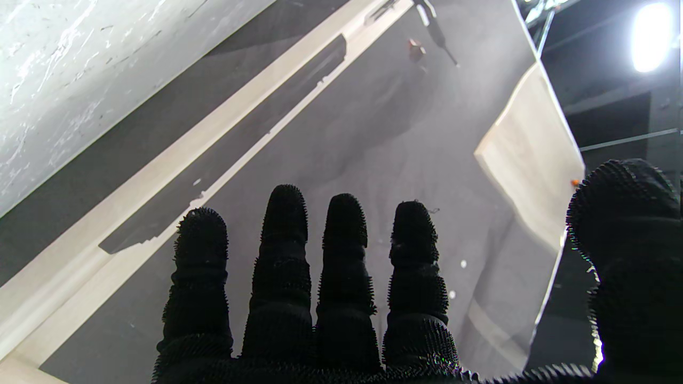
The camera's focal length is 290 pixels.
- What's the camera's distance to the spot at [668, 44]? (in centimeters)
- The spot at [668, 44] appears at a camera distance of 235.1 cm.
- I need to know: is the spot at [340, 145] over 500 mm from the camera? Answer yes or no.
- Yes.
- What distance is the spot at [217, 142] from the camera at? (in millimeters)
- Seen from the camera, the spot at [217, 142] lies at a depth of 489 mm.
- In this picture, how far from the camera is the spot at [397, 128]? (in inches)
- The estimated depth of the spot at [397, 128] from the camera is 27.6 in.
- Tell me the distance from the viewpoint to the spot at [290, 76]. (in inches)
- The camera is separated from the spot at [290, 76] by 22.2 in.
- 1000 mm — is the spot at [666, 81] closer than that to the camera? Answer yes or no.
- No.
